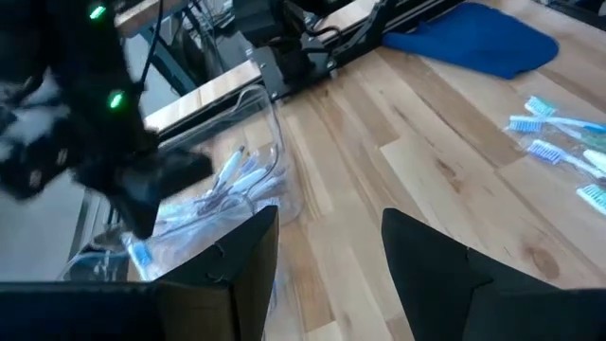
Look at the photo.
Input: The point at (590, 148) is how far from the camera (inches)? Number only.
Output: 12.2
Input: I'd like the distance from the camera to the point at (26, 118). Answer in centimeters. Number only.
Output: 20.3
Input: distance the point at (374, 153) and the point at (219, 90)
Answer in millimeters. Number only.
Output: 380
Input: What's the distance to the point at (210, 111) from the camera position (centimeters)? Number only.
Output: 59.1
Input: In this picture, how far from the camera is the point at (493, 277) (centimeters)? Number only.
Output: 6.1
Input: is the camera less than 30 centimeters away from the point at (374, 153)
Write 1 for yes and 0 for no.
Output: 0
